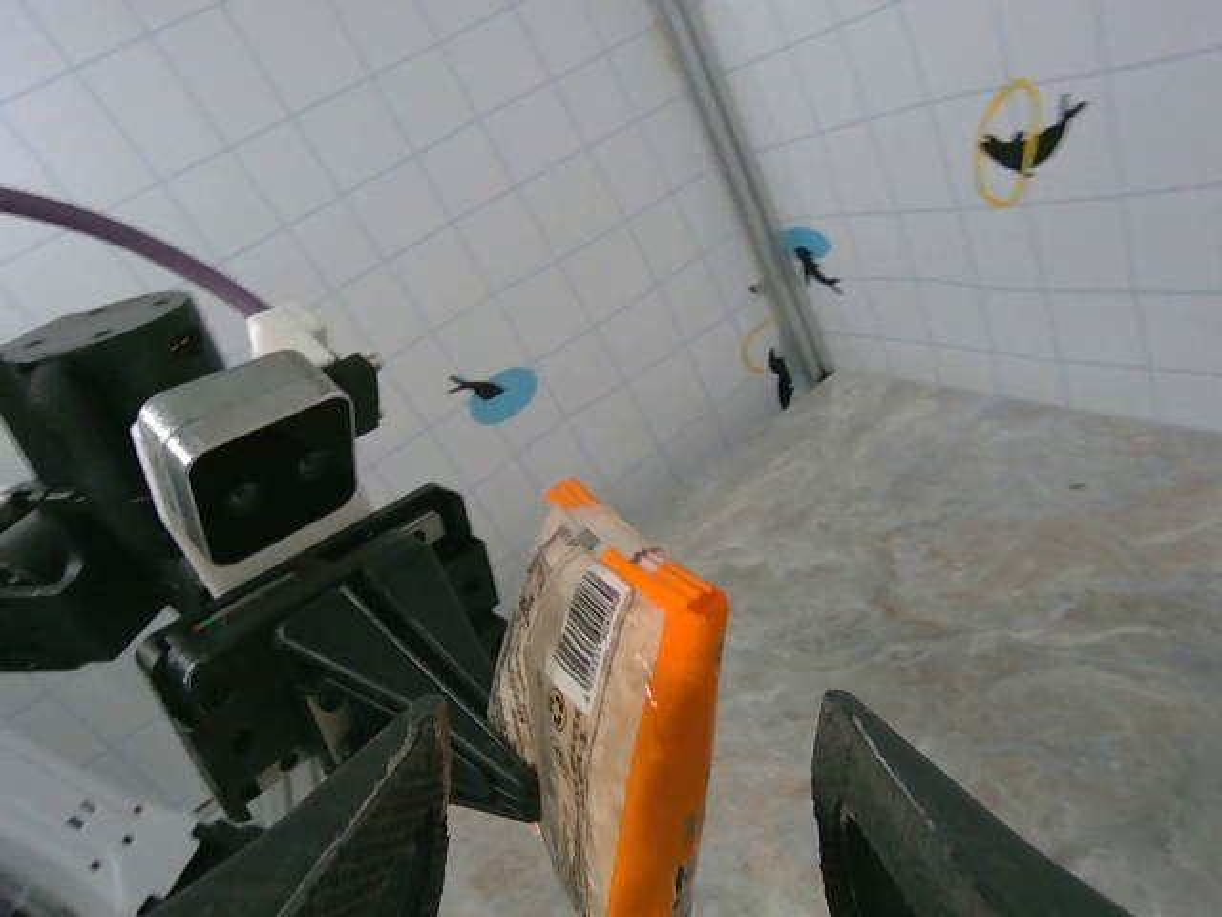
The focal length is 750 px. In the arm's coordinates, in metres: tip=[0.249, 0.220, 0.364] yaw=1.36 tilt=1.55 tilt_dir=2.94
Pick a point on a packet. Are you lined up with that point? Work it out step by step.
Packet: pixel (611, 746)
Going straight down, the gripper lands: below the picture
Gap right in the picture ≈ -0.015 m
Gap up in the picture ≈ 0.020 m
Picture right, in the arm's axes = (cos(yaw), sin(yaw)) = (cos(1.36), sin(1.36)) = (0.209, 0.978)
Picture up, in the arm's axes = (-sin(yaw), cos(yaw)) = (-0.978, 0.209)
Move = gap right · picture right + gap up · picture up = -0.015 · (0.209, 0.978) + 0.020 · (-0.978, 0.209) = (-0.023, -0.010) m
New position = tip + move = (0.249, 0.220) + (-0.023, -0.010) = (0.226, 0.210) m
Length of the move = √((-0.023)² + (-0.010)²) = 0.025 m
Lined up (within 0.02 m)? 0.025 ≥ 0.02, so no
